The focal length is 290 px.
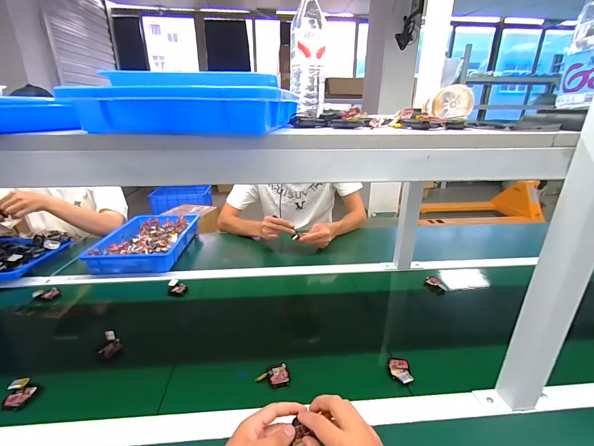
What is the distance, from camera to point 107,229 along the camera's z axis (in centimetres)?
99.5

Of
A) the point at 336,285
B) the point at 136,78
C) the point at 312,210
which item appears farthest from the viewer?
the point at 336,285

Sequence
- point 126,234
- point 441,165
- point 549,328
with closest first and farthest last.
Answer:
1. point 441,165
2. point 549,328
3. point 126,234

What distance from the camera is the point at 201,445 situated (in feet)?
1.389

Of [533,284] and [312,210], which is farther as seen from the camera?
[312,210]

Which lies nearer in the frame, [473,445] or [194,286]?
[473,445]

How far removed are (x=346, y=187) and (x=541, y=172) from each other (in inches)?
30.29

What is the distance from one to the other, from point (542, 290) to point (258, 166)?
0.414 metres

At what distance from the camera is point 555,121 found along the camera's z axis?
0.389 metres

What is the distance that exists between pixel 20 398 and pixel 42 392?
0.090 ft

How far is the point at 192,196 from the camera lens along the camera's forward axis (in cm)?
279.6

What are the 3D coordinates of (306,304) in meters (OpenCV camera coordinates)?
(0.038, 0.311, 1.125)

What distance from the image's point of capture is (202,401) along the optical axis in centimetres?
51.1

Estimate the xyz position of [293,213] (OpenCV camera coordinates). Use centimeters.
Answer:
(-1.2, -3.7, 116.4)

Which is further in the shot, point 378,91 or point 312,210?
point 378,91

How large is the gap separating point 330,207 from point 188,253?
1.928 ft

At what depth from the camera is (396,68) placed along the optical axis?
2300 mm

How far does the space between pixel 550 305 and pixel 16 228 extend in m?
1.580

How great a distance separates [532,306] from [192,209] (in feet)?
7.963

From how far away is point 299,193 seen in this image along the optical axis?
1.125 m

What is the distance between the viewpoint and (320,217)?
1204 millimetres

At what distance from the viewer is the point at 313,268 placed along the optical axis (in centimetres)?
90.3

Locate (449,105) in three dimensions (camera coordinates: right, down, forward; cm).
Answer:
(27.7, -21.4, 53.5)
